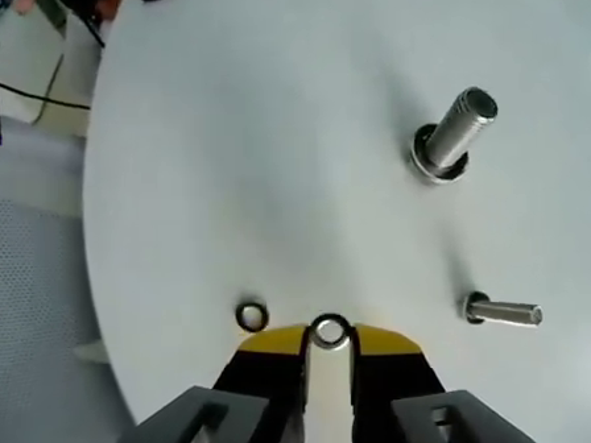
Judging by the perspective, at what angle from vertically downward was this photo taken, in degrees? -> 13
